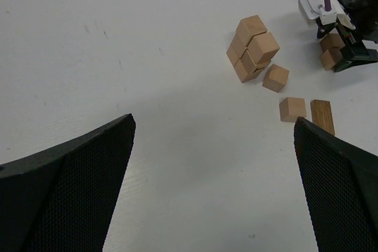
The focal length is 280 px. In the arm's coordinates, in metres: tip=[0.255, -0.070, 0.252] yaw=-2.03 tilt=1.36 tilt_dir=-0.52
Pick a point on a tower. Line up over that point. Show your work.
Tower: at (249, 49)
Spot straight below the gripper: (173, 183)
Error right in the picture: about 0.088 m
Error up in the picture: about 0.182 m
Picture right, in the arm's axes = (cos(yaw), sin(yaw)) = (cos(-2.03), sin(-2.03)) = (-0.443, -0.896)
Picture up, in the arm's axes = (-sin(yaw), cos(yaw)) = (0.896, -0.443)
Move = error right * picture right + error up * picture up = 0.088 * (-0.443, -0.896) + 0.182 * (0.896, -0.443) = (0.124, -0.159) m
New position = tip + move = (0.255, -0.070) + (0.124, -0.159) = (0.379, -0.229) m
Distance to move = sqrt(0.124^2 + (-0.159)^2) = 0.202 m
Lined up before the move (within 0.02 m)? 0.202 >= 0.02, so no
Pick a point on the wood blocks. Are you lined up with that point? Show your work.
Wood blocks: at (275, 78)
Spot straight below the gripper: (173, 183)
Error right in the picture: about 0.143 m
Error up in the picture: about 0.161 m
Picture right, in the arm's axes = (cos(yaw), sin(yaw)) = (cos(-2.03), sin(-2.03)) = (-0.443, -0.896)
Picture up, in the arm's axes = (-sin(yaw), cos(yaw)) = (0.896, -0.443)
Move = error right * picture right + error up * picture up = 0.143 * (-0.443, -0.896) + 0.161 * (0.896, -0.443) = (0.081, -0.199) m
New position = tip + move = (0.255, -0.070) + (0.081, -0.199) = (0.336, -0.269) m
Distance to move = sqrt(0.081^2 + (-0.199)^2) = 0.215 m
Lined up (within 0.02 m)? 0.215 >= 0.02, so no
